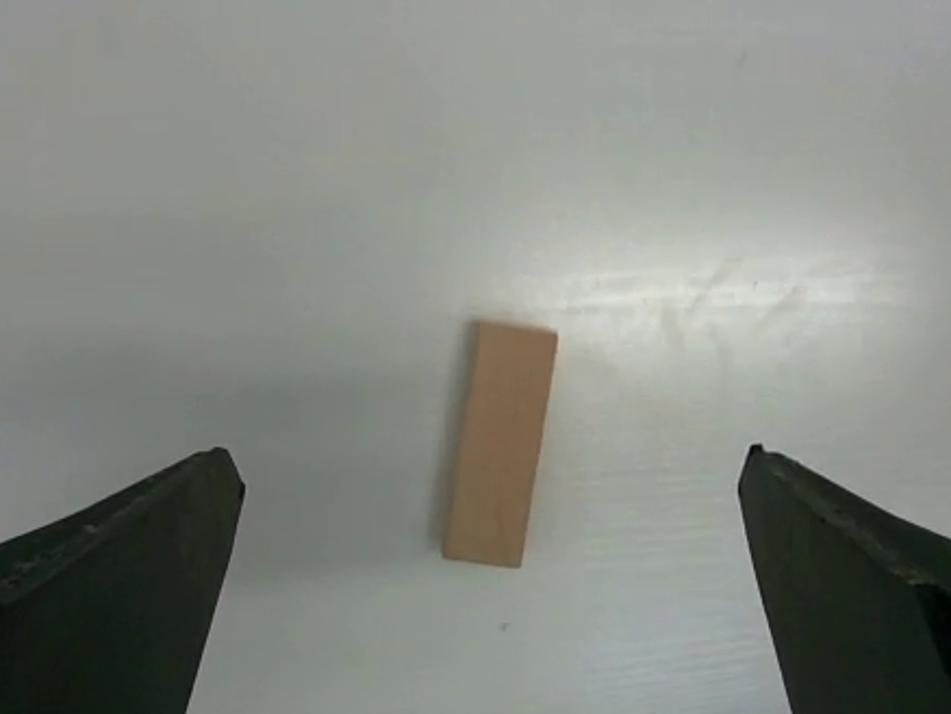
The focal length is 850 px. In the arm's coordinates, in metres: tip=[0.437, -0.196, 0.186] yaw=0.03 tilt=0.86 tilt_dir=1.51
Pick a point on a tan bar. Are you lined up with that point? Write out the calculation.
Tan bar: pixel (511, 363)
Where the gripper would land if it went straight down: (453, 404)
Gap right in the picture: about 0.021 m
Gap up in the picture: about 0.015 m
Picture right, in the arm's axes = (cos(yaw), sin(yaw)) = (cos(0.03), sin(0.03)) = (1.000, 0.030)
Picture up, in the arm's axes = (-sin(yaw), cos(yaw)) = (-0.030, 1.000)
Move = gap right * picture right + gap up * picture up = 0.021 * (1.000, 0.030) + 0.015 * (-0.030, 1.000) = (0.021, 0.016) m
New position = tip + move = (0.437, -0.196) + (0.021, 0.016) = (0.458, -0.180) m
Distance to move = sqrt(0.021^2 + 0.016^2) = 0.026 m
Lined up (within 0.02 m)? 0.026 >= 0.02, so no
